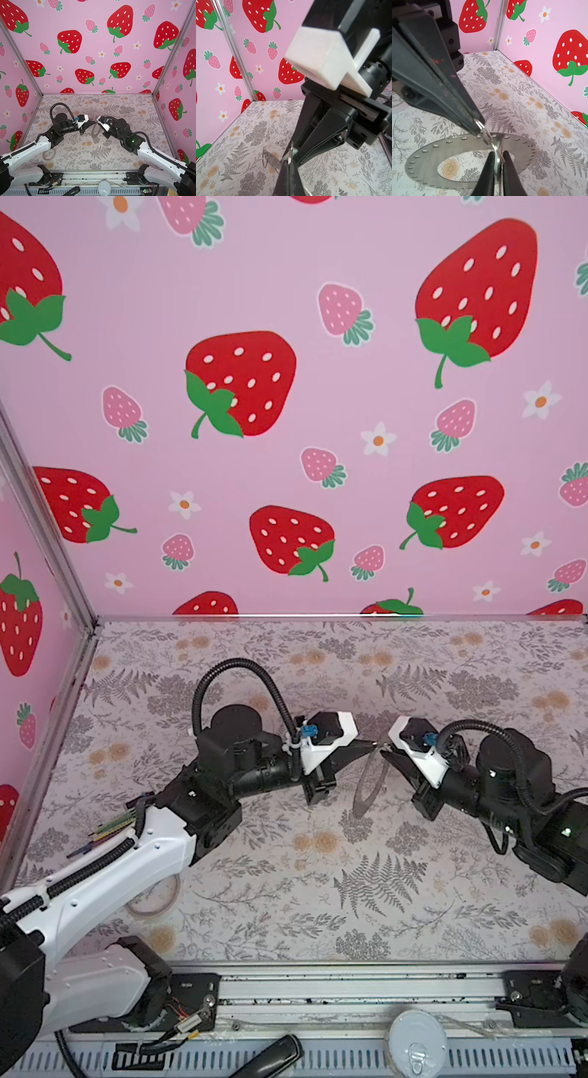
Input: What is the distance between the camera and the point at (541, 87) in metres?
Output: I'd estimate 0.623 meters.
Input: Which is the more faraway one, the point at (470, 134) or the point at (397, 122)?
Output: The point at (397, 122) is deeper.
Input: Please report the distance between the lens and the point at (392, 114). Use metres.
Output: That's 0.369 meters.
